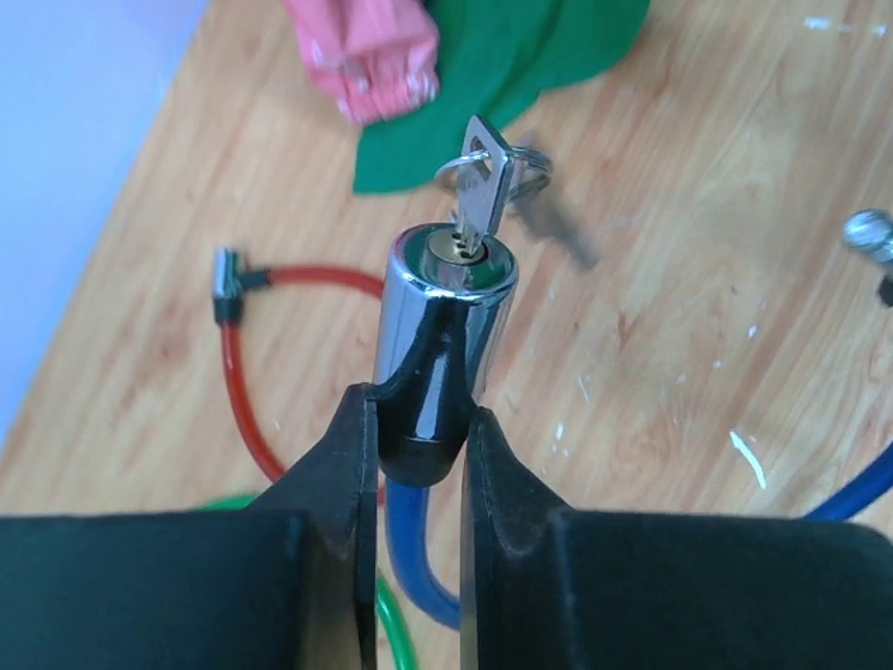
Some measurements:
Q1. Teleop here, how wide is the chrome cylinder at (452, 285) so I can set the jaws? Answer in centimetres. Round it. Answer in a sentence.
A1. To fit around the chrome cylinder at (452, 285), the fingers should spread 2 cm.

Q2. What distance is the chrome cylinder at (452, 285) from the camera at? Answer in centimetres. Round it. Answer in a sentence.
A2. From the viewpoint of this photo, the chrome cylinder at (452, 285) is 11 cm away.

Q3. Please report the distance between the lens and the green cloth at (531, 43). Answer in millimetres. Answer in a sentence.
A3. The distance between the lens and the green cloth at (531, 43) is 417 mm.

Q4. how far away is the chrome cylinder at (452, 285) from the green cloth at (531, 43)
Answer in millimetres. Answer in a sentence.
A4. The straight-line distance between the green cloth at (531, 43) and the chrome cylinder at (452, 285) is 368 mm.

